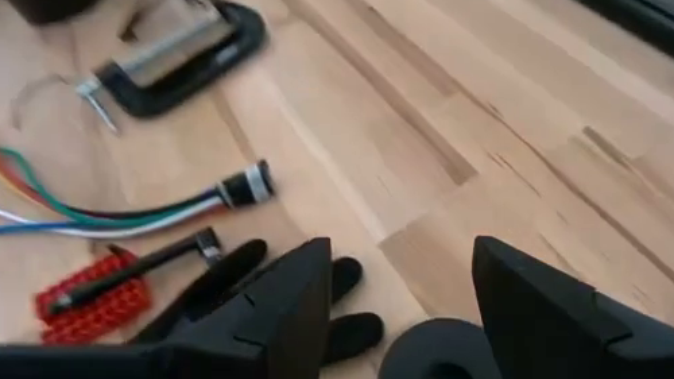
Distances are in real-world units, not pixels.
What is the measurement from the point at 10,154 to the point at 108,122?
92 mm

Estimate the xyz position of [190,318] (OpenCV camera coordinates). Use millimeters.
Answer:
(-85, 76, 260)

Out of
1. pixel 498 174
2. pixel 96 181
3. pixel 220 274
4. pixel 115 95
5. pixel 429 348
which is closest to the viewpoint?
pixel 429 348

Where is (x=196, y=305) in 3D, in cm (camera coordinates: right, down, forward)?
(-8.3, 6.9, 26.3)

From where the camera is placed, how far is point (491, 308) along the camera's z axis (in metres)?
0.092

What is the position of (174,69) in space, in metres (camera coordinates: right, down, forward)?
(-0.145, -0.108, 0.397)

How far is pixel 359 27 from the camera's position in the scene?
40.2 centimetres

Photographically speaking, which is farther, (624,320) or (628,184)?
(628,184)

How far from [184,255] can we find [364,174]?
0.137m

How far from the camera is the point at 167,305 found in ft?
0.942

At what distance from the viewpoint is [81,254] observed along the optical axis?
0.322m

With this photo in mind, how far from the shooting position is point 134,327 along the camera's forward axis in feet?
0.924

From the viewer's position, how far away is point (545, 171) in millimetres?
288

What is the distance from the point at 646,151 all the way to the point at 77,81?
19.39 inches

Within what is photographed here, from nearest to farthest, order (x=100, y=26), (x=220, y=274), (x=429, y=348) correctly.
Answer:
1. (x=429, y=348)
2. (x=220, y=274)
3. (x=100, y=26)

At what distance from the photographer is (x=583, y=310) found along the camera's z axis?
6.5 cm

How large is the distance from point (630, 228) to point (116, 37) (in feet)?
1.622

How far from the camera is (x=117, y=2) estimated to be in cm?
50.1

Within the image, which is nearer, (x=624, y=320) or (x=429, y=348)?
(x=624, y=320)

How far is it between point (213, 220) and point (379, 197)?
120 millimetres

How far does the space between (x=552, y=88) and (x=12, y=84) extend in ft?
1.660

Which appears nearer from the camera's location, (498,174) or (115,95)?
(498,174)

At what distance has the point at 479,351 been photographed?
205 millimetres
